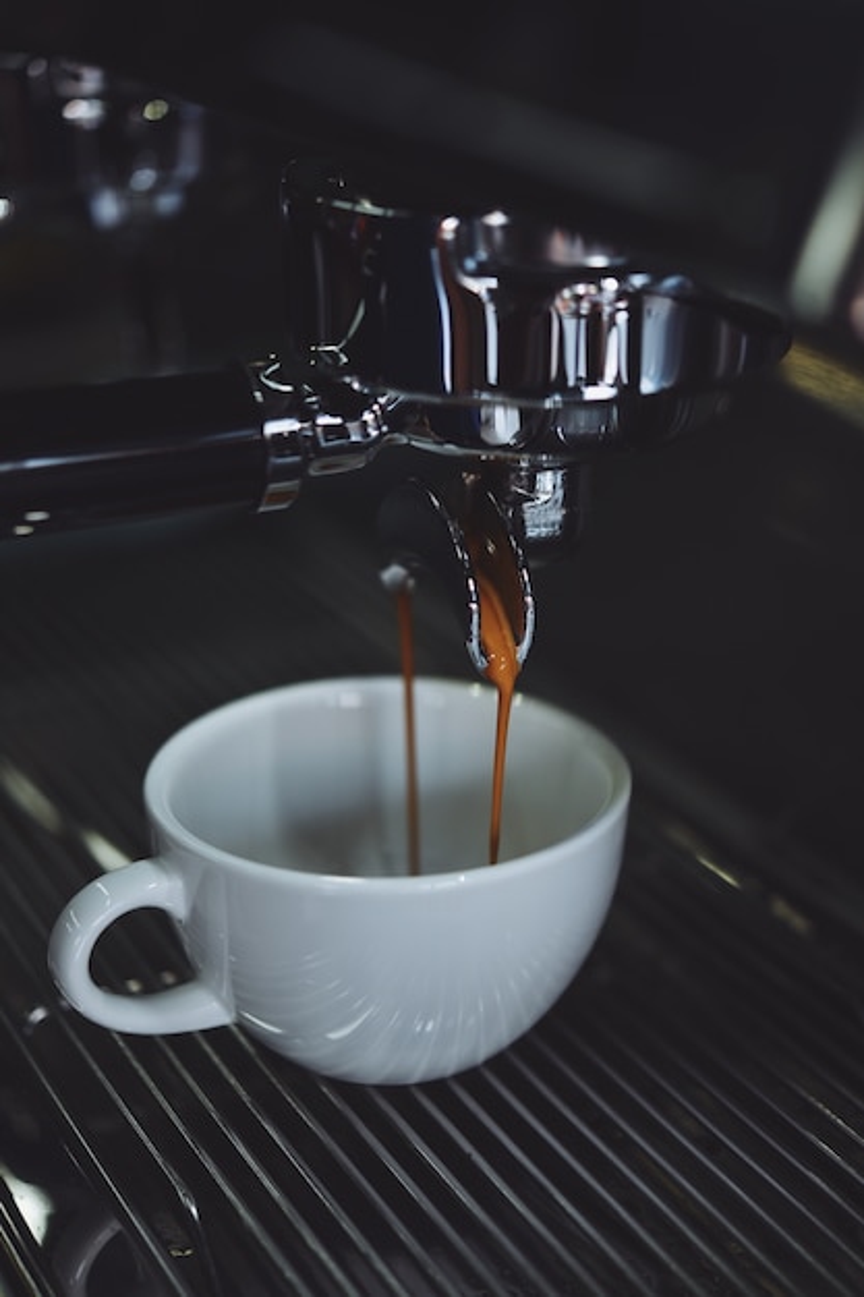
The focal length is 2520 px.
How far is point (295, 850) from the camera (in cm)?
53.4
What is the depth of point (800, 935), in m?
0.521
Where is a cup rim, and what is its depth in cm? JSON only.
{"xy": [380, 881], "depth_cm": 44.6}
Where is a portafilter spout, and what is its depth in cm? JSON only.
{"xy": [458, 556], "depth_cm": 45.4}
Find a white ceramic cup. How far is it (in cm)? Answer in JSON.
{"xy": [349, 885], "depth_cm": 44.4}
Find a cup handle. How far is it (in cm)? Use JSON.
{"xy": [90, 931], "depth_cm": 45.7}
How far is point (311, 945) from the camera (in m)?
0.452
